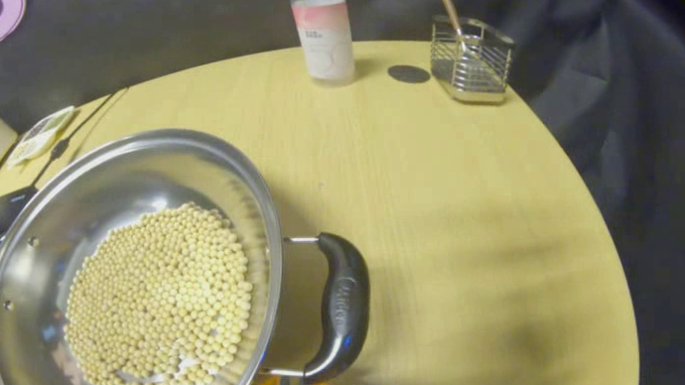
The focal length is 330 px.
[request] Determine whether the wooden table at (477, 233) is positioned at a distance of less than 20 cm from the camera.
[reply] Nope.
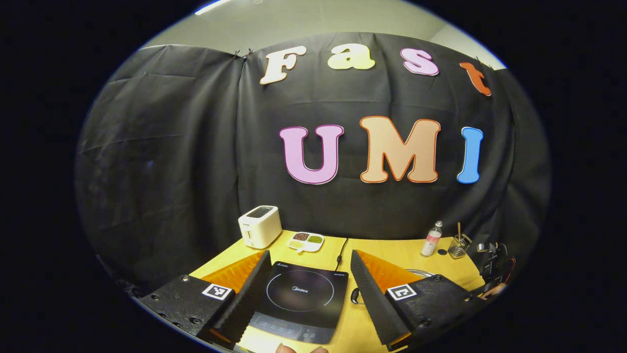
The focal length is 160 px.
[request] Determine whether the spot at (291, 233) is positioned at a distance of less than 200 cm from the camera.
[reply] Yep.
